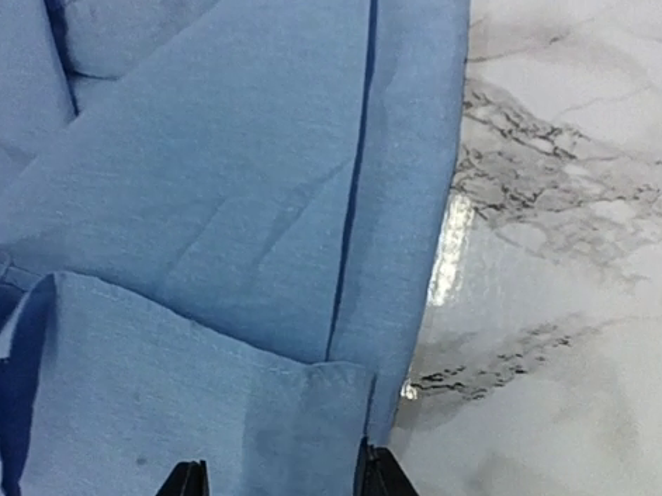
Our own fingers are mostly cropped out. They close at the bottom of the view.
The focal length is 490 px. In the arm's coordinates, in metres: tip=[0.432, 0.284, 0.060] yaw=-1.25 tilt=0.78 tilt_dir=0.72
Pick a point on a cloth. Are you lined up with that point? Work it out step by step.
Cloth: at (160, 263)
Going straight down, the gripper lands at: (306, 458)
Offset right in the picture ≈ -0.040 m
Offset up in the picture ≈ 0.054 m
Picture right, in the arm's axes = (cos(yaw), sin(yaw)) = (cos(-1.25), sin(-1.25)) = (0.315, -0.949)
Picture up, in the arm's axes = (-sin(yaw), cos(yaw)) = (0.949, 0.315)
Move = offset right · picture right + offset up · picture up = -0.040 · (0.315, -0.949) + 0.054 · (0.949, 0.315) = (0.039, 0.055) m
Target = tip + move = (0.432, 0.284) + (0.039, 0.055) = (0.471, 0.339) m
Length of the move = √(0.039² + 0.055²) = 0.067 m
Lined up (within 0.02 m)? 0.067 ≥ 0.02, so no
